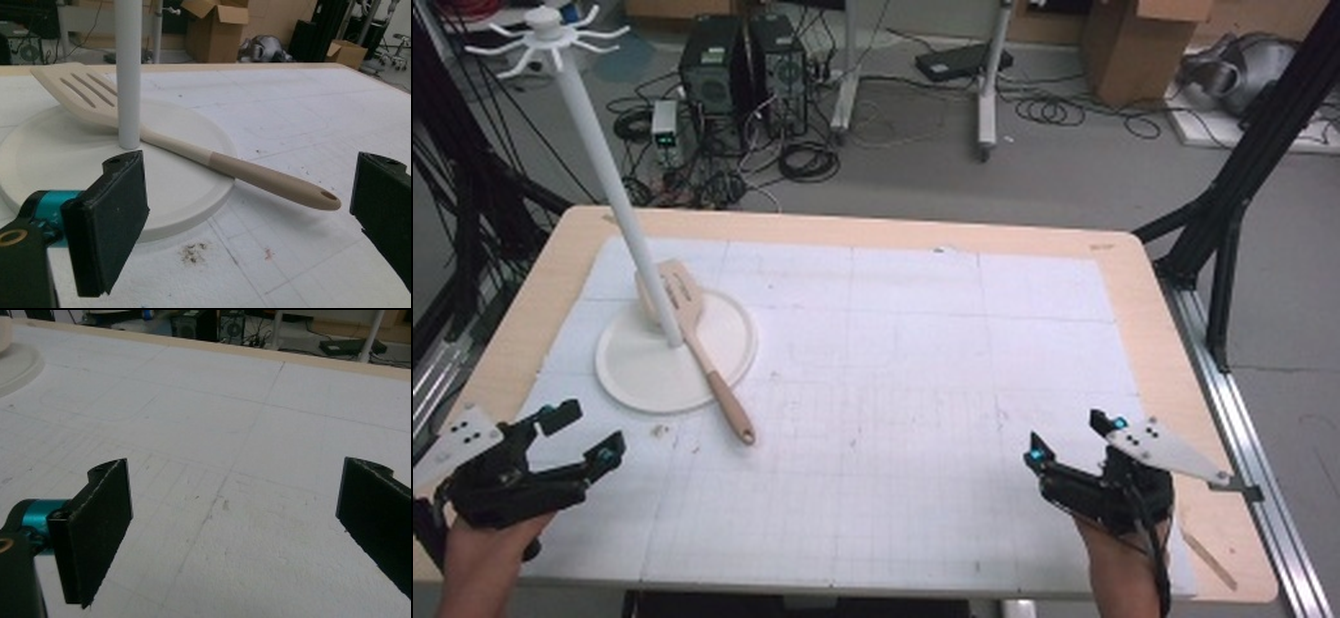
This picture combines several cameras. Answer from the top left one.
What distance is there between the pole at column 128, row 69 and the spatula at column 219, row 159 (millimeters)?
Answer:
roughly 107 mm
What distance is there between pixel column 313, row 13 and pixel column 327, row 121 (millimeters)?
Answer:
roughly 3330 mm
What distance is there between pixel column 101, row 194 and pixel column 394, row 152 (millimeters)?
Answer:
roughly 416 mm
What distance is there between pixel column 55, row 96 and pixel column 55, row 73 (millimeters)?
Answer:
roughly 41 mm
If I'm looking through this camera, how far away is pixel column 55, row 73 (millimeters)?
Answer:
roughly 298 mm
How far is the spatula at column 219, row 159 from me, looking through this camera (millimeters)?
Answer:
roughly 257 mm
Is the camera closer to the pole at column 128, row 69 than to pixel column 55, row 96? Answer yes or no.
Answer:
yes
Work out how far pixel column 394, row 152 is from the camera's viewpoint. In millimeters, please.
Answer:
roughly 373 mm
